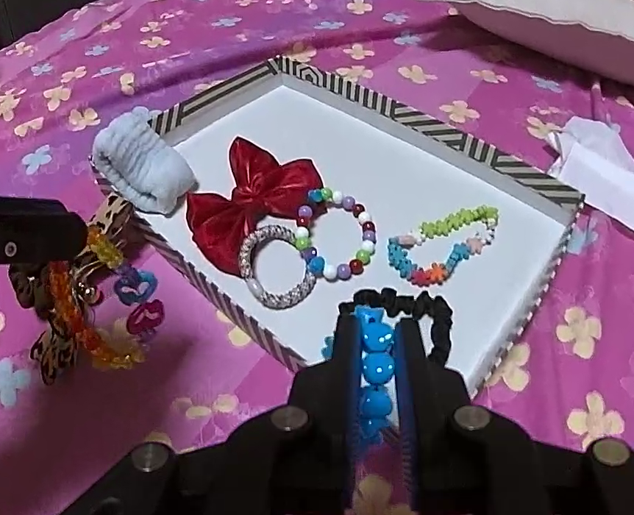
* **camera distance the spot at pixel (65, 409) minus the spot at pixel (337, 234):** -0.08 m
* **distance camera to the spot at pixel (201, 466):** 0.08 m
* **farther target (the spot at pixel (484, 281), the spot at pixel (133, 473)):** the spot at pixel (484, 281)
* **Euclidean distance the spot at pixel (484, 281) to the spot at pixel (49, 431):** 0.30 m
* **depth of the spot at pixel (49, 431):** 0.23 m
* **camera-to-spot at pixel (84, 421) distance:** 0.23 m
